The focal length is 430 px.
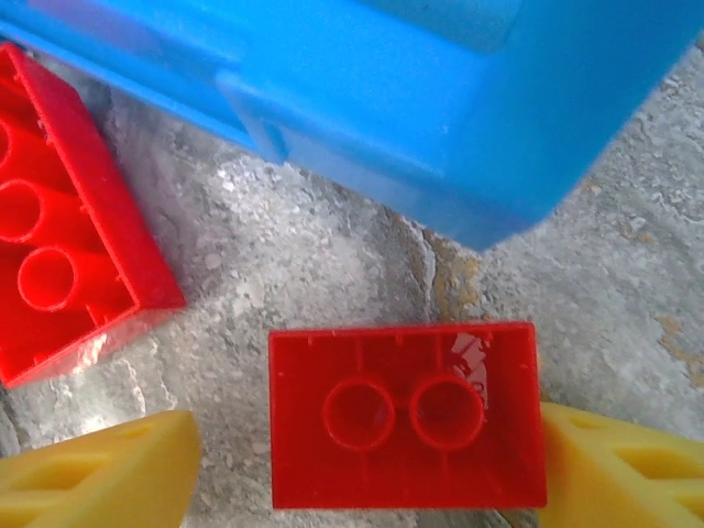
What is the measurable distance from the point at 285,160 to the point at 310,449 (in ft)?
0.180

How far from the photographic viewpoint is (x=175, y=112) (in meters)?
0.082

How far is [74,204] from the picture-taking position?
0.299ft

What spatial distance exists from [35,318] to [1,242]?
0.017 metres

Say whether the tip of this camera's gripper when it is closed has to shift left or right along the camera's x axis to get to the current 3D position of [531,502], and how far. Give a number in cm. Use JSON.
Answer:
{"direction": "right", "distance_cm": 3.0}

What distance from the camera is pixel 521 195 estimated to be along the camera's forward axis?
0.046 metres

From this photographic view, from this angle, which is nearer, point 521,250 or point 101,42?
point 101,42

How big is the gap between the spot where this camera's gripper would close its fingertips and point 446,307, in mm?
33

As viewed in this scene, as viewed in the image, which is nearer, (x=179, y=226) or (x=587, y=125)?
(x=587, y=125)

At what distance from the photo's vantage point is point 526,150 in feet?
0.141

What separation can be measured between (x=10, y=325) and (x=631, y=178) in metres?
0.139

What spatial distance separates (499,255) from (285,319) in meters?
0.053

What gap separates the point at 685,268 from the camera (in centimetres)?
9.6

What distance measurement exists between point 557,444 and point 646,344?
0.124 ft

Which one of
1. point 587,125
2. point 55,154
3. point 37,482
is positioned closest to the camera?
point 587,125

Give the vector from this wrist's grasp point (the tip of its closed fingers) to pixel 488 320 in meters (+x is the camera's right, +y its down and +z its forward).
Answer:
(0.030, -0.022, 0.005)

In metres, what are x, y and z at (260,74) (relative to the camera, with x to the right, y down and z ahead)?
(-0.011, -0.022, 0.050)

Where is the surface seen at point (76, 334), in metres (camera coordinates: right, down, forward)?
(-0.063, 0.016, 0.096)

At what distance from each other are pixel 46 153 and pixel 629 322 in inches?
5.29

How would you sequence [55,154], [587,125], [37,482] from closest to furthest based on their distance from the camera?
1. [587,125]
2. [37,482]
3. [55,154]

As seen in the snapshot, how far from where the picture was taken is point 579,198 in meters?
0.100

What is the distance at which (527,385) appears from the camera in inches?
3.10

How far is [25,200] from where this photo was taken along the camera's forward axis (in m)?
0.088

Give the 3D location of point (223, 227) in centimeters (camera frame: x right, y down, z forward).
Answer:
(-3.2, -0.9, 10.6)

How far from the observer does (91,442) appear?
0.243 feet
